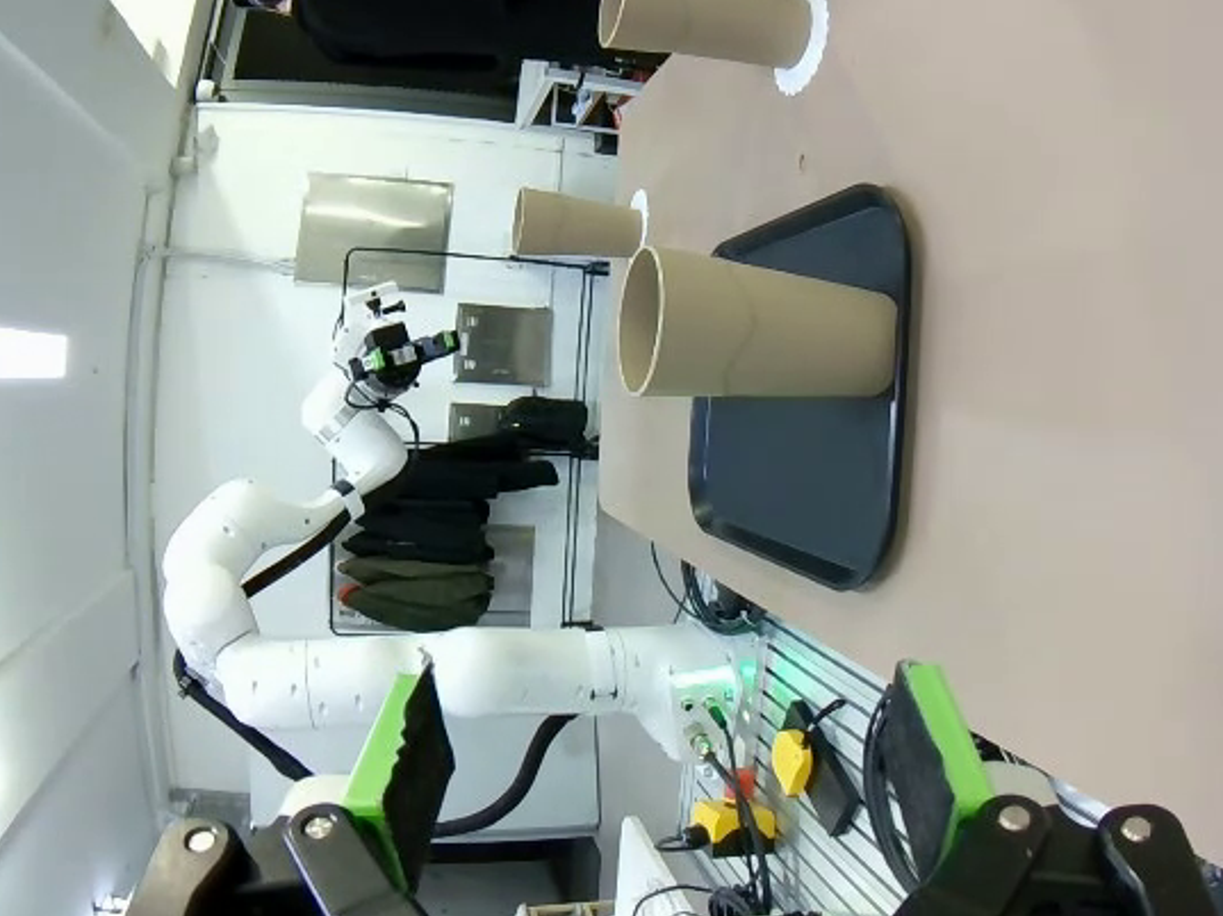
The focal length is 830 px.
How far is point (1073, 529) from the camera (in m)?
0.342
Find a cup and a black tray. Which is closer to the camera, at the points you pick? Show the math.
Cup: at (713, 326), depth ≈ 43.2 cm
Black tray: at (793, 475), depth ≈ 61.3 cm
Depths: 43.2 < 61.3
Closer to the camera: cup
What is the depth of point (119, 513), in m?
3.484
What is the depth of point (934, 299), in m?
0.452
